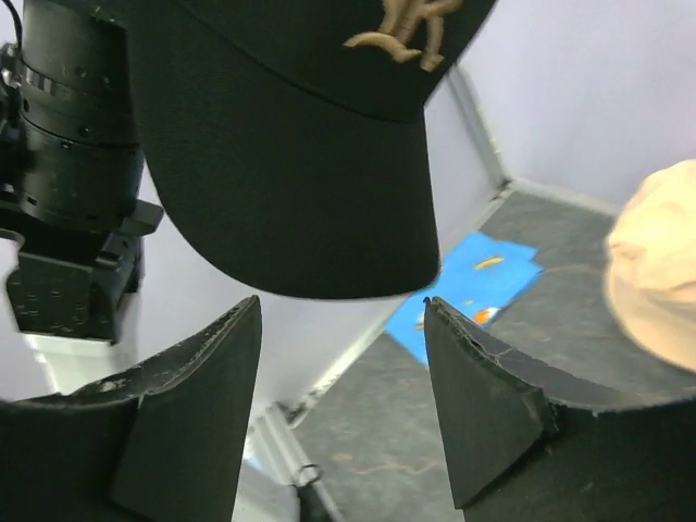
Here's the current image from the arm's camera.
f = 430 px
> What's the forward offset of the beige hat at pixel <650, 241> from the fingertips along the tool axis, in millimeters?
About 211 mm along the axis.
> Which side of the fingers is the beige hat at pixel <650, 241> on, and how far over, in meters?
For the beige hat at pixel <650, 241>: 0.319 m to the right.
